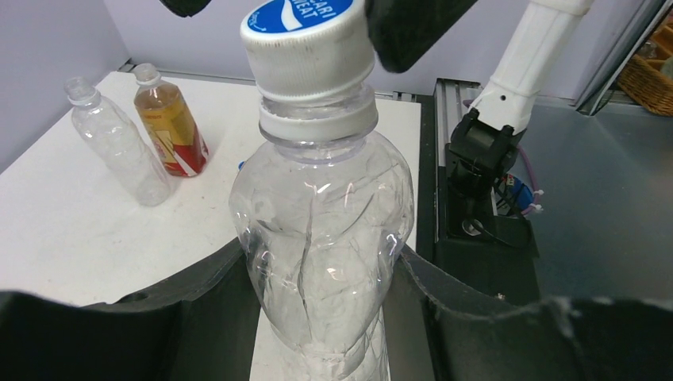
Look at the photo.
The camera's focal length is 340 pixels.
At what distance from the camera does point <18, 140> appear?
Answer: 610 millimetres
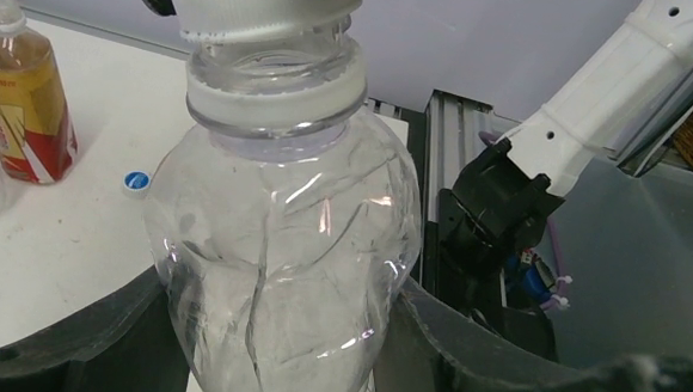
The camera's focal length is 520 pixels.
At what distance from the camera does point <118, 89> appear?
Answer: 631 millimetres
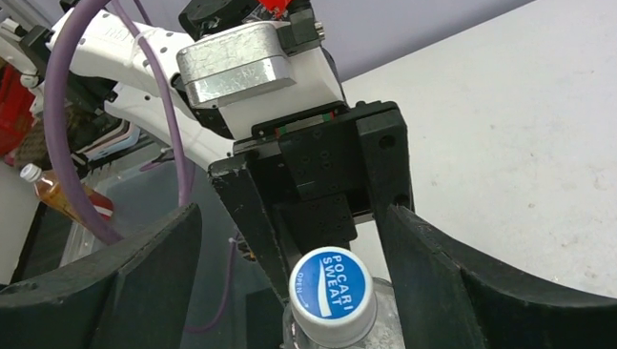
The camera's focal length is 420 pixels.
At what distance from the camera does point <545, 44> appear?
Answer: 638 millimetres
